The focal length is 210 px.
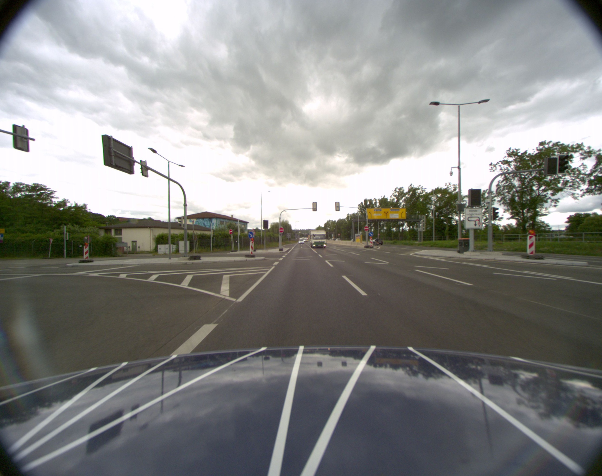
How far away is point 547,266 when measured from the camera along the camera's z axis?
1023cm

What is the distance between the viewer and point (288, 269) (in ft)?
39.0

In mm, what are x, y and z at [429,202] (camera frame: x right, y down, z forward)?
(31454, -9348, 52371)

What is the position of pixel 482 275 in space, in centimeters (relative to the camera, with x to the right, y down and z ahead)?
(704, 138, 825)

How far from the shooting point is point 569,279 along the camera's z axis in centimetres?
725

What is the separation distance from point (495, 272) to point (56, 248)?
44490 millimetres

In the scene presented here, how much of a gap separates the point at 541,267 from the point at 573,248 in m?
18.0

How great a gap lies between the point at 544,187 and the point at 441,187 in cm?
2309

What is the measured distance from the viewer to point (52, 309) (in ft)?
18.4

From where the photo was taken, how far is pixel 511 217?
33341 millimetres

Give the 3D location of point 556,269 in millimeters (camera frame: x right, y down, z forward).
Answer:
(11162, 1291, 9277)

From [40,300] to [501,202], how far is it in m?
50.4

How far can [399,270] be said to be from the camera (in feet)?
33.3

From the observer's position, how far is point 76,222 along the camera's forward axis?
133 ft

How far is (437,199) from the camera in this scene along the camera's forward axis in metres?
47.2

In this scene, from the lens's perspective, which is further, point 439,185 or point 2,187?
point 439,185

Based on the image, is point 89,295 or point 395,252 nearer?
point 89,295

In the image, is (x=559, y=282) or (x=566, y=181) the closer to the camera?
(x=559, y=282)

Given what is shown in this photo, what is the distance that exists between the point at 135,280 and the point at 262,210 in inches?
1333

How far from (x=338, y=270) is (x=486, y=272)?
6100 millimetres

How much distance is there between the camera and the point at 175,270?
12325 mm

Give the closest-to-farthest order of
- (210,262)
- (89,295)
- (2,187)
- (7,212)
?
(89,295) → (210,262) → (2,187) → (7,212)

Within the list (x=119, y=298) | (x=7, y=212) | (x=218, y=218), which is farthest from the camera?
(x=218, y=218)
